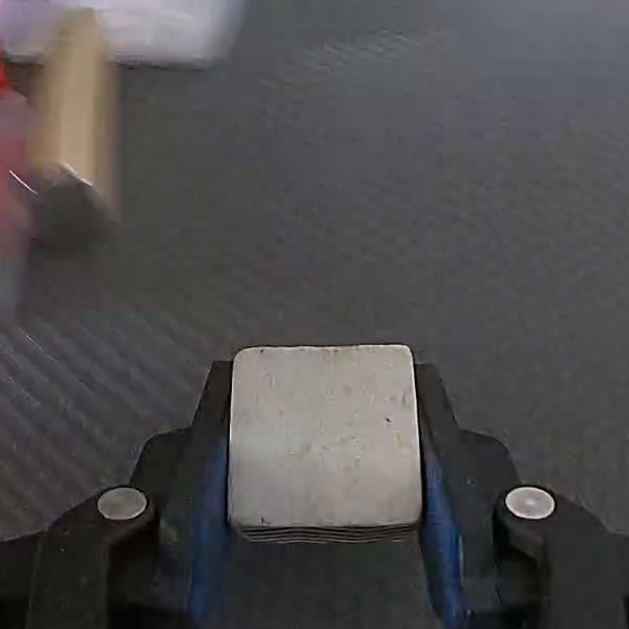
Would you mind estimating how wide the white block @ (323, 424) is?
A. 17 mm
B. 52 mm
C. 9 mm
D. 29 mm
D
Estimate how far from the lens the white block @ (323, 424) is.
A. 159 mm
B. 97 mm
B
